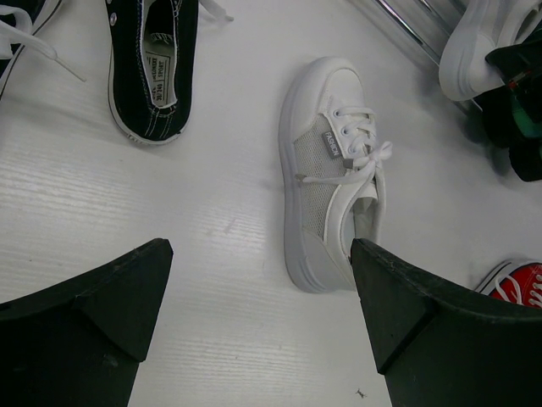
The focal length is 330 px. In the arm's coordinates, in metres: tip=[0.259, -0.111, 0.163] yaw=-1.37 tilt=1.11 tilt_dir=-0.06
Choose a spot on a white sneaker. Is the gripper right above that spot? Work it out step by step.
White sneaker: pixel (334, 170)
Spot straight below the gripper: (184, 252)
Offset right in the picture ≈ 0.117 m
Offset up in the picture ≈ 0.071 m
Picture right, in the arm's axes = (cos(yaw), sin(yaw)) = (cos(-1.37), sin(-1.37)) = (0.199, -0.980)
Picture up, in the arm's axes = (-sin(yaw), cos(yaw)) = (0.980, 0.199)
Move = offset right * picture right + offset up * picture up = 0.117 * (0.199, -0.980) + 0.071 * (0.980, 0.199) = (0.093, -0.101) m
Goal = tip + move = (0.259, -0.111) + (0.093, -0.101) = (0.352, -0.212) m
Distance to move = sqrt(0.093^2 + (-0.101)^2) = 0.137 m
Lined up (within 0.02 m)? 0.137 >= 0.02, so no
